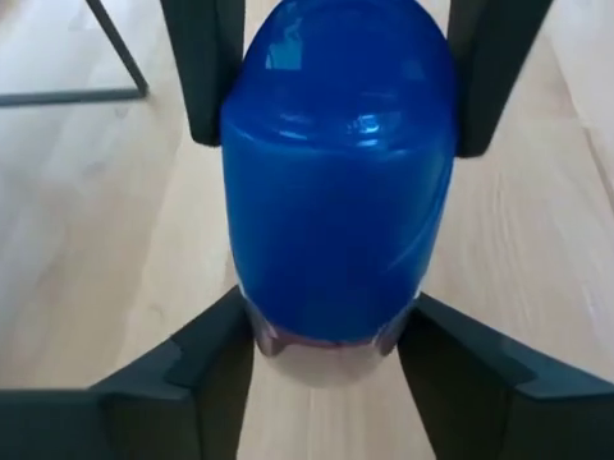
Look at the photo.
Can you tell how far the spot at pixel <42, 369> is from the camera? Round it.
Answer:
19 centimeters.
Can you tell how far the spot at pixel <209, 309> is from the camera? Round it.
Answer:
9 centimeters.
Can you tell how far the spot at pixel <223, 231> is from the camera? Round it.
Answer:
22 centimeters.
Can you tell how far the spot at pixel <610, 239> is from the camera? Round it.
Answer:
19 centimeters.
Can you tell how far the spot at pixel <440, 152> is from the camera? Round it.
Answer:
6 centimeters.
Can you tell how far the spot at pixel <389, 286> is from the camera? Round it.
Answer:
7 centimeters.
